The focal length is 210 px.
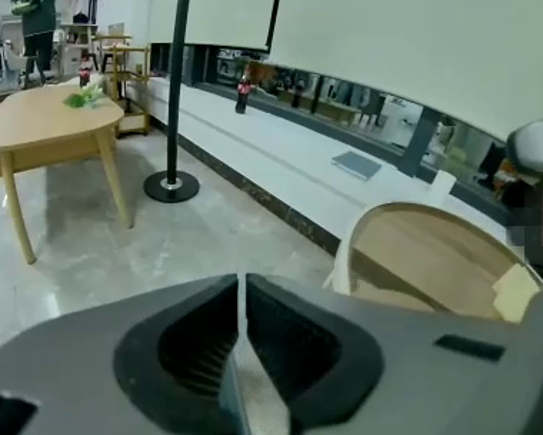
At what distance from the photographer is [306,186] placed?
3.036ft

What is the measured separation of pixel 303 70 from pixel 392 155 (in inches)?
22.71

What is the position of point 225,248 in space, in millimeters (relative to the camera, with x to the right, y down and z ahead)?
(-184, 127, 867)

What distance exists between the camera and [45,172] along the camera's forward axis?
0.84 meters

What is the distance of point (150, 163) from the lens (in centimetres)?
120.3

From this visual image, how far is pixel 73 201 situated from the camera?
2.570ft

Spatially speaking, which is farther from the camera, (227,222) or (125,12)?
(125,12)

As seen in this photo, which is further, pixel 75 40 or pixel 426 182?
pixel 75 40

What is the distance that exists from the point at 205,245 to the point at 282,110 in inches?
34.28

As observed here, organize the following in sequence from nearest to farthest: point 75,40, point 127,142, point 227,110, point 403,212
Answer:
1. point 403,212
2. point 227,110
3. point 127,142
4. point 75,40

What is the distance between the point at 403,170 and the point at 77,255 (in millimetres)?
1331

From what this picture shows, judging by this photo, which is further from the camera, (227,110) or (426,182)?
(227,110)

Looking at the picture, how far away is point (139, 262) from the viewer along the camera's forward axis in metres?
0.70

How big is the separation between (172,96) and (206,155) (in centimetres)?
55.1

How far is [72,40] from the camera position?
5.530 ft

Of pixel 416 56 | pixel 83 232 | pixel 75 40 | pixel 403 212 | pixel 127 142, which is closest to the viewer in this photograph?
pixel 403 212

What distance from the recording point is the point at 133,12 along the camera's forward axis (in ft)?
4.34

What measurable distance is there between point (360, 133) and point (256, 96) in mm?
734

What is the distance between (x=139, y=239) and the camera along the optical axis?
2.519ft

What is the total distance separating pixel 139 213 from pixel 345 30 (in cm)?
122.0

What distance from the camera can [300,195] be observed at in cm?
96.2

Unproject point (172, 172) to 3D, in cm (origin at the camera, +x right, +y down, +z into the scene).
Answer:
(-50.4, -21.8, 100.6)

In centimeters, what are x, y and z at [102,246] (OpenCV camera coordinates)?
(-63.0, 13.9, 68.5)
